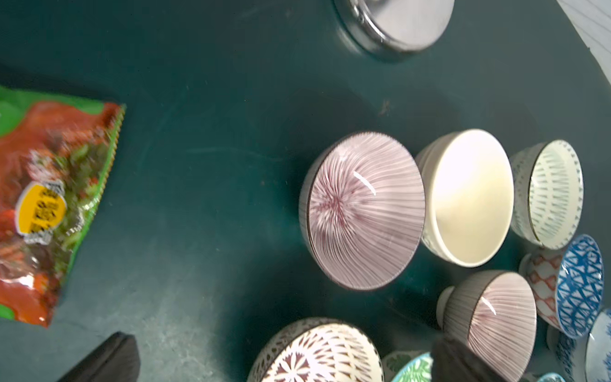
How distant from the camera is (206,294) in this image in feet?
0.762

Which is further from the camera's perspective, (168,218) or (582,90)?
(582,90)

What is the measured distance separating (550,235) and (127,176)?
1.423 ft

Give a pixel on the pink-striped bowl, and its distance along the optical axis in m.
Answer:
(363, 210), 0.284 m

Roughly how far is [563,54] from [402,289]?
1.332ft

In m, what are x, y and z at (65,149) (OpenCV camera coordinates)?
(-0.136, -0.022, 0.164)

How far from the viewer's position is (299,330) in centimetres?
21.4

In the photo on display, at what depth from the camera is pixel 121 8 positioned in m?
0.193

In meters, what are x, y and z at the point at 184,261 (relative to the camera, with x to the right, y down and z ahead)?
(-0.090, 0.048, 0.223)

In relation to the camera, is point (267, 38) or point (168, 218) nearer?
point (168, 218)

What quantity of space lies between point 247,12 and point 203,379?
267 mm

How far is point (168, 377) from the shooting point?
222 mm

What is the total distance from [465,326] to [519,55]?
0.325 metres

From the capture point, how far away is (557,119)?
0.462 metres

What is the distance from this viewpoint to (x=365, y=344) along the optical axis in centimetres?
24.5

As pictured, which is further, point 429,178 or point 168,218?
point 429,178

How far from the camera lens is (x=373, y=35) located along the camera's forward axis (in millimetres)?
278

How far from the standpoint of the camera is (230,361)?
0.245 meters
